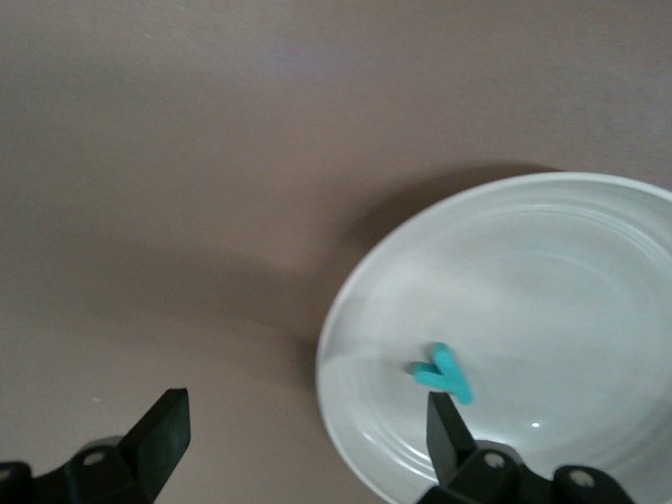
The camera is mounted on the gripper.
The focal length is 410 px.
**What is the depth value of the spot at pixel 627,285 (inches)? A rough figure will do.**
Roughly 7 in from the viewpoint.

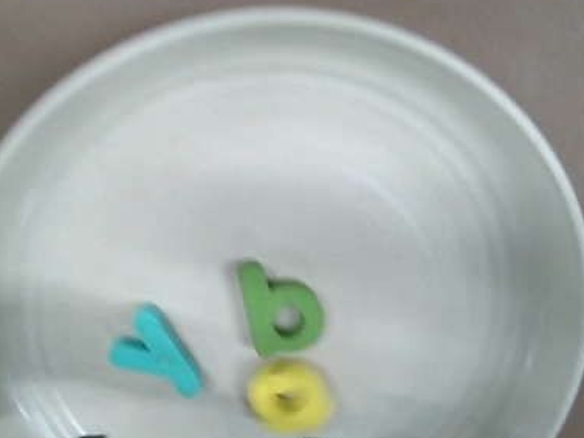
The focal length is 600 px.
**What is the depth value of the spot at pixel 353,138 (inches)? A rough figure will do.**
Roughly 7 in from the viewpoint.

